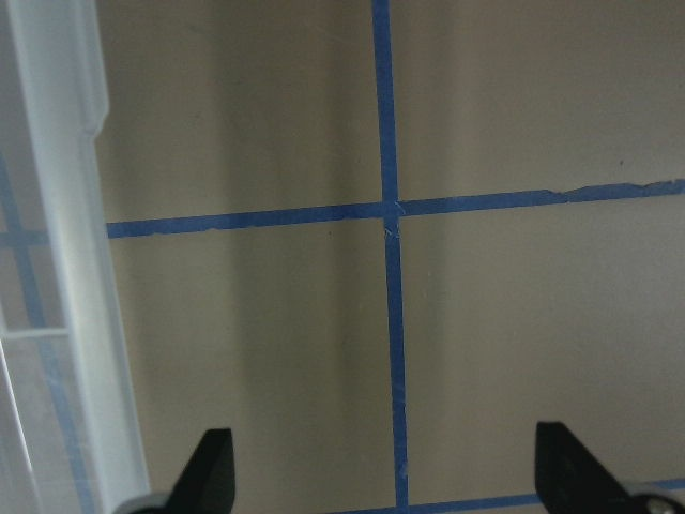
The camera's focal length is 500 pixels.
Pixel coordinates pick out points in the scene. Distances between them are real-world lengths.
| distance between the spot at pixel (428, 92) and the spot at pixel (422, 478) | 281 millimeters |
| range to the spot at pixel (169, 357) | 344 millimeters |
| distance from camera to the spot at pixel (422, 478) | 382 millimeters |
